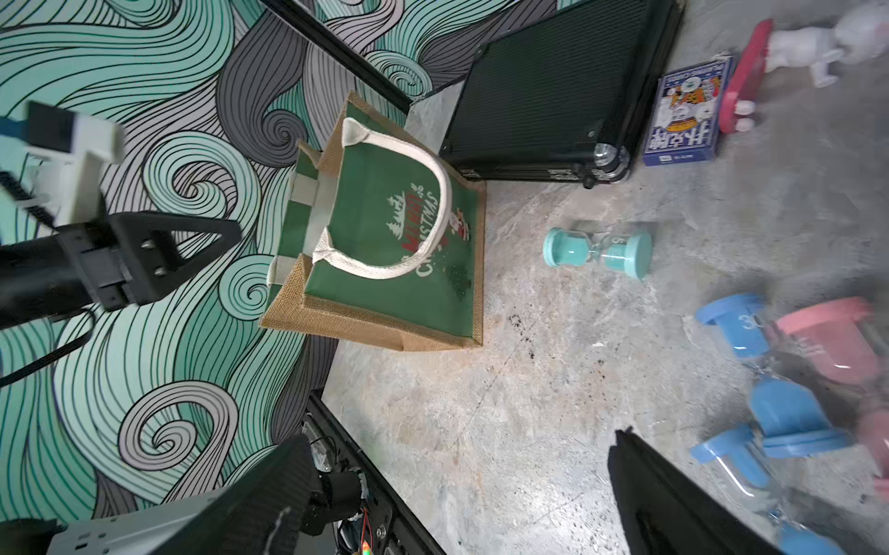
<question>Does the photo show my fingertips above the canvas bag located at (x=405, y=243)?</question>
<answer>No</answer>
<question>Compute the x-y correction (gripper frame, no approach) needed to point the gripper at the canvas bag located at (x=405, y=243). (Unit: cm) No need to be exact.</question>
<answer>6 centimetres to the left, 5 centimetres down</answer>
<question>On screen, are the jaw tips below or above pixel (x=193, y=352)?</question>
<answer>Below</answer>
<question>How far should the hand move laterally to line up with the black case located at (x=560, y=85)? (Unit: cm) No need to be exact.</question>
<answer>13 centimetres to the right</answer>
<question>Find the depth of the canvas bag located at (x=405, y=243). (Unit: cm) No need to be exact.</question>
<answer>Roughly 37 centimetres</answer>
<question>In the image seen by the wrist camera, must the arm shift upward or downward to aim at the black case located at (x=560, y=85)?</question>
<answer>Up</answer>
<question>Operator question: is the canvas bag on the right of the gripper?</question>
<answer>No</answer>
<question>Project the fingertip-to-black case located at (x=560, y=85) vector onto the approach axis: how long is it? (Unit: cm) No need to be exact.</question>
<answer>Roughly 37 centimetres</answer>
